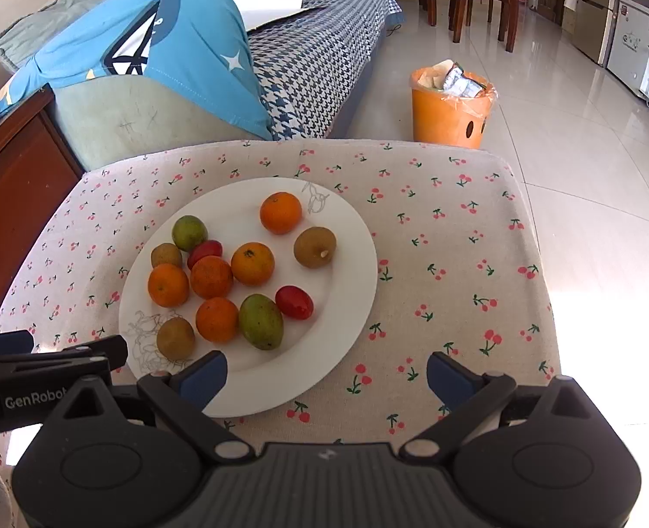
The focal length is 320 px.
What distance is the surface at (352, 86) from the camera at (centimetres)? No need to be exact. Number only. 77
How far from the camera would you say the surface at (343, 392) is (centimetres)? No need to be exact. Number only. 18
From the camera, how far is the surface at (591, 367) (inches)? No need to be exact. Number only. 17
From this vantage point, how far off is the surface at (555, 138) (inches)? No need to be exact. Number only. 34
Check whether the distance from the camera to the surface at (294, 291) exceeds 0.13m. Yes
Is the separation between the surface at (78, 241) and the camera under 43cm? Yes
